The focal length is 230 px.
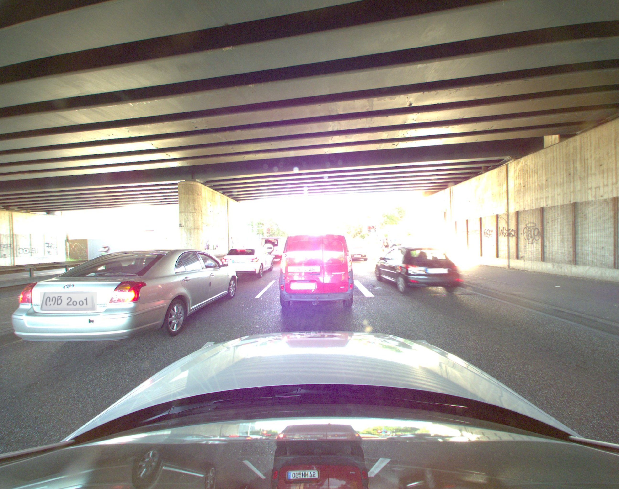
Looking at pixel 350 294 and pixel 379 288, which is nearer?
pixel 350 294

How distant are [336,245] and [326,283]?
858mm

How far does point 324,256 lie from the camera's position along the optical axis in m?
5.17

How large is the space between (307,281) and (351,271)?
101 cm

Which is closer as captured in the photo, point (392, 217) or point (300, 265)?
point (300, 265)

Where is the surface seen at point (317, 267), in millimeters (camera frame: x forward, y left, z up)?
(5186, -85, -544)

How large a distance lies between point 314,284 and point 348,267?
859 millimetres

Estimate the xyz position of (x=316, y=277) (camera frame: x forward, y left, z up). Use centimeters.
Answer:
(517, -6, -75)

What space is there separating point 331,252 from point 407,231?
2655 inches

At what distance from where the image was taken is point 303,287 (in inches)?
203

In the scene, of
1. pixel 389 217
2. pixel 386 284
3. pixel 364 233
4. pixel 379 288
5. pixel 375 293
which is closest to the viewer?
pixel 375 293

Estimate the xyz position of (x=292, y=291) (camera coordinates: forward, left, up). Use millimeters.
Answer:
(5167, 471, -1067)

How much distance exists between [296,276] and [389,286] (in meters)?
4.15

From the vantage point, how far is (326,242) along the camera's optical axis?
17.2ft

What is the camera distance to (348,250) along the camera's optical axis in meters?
5.28

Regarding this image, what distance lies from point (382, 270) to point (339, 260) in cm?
402

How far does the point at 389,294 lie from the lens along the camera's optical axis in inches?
267

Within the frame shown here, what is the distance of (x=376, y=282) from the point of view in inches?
348

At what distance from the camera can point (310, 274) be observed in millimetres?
5168

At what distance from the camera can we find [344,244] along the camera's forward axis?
17.3 feet

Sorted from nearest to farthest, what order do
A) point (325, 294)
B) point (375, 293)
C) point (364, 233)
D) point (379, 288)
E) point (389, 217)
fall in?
point (325, 294)
point (375, 293)
point (379, 288)
point (389, 217)
point (364, 233)

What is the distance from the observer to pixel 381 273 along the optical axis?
9013mm

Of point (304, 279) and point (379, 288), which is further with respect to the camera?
point (379, 288)
